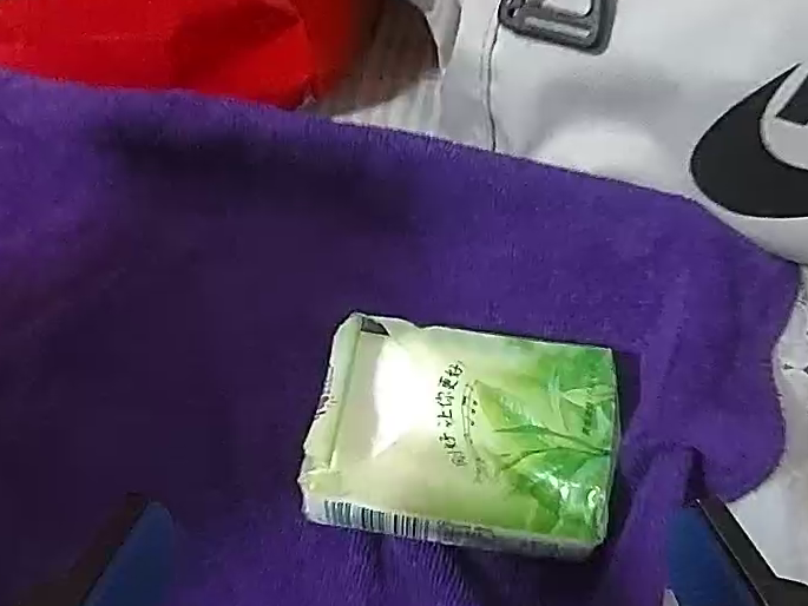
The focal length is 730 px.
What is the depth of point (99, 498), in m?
0.198
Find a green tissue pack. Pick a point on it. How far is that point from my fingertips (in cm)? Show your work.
Where the fingertips would meet: at (428, 511), depth ~ 12.9 cm
Green tissue pack: at (455, 436), depth ~ 17.7 cm
Ahead = object depth - fingertip depth = 17.7 - 12.9 = 4.8 cm
Right of the fingertips ~ 0.7 cm
Down from the fingertips ~ -0.6 cm
Total distance = sqrt(ahead**2 + right**2 + down**2) = sqrt(4.8**2 + 0.7**2 + (-0.6)**2) = 4.9 cm
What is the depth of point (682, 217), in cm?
19.8
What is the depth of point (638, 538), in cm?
15.8
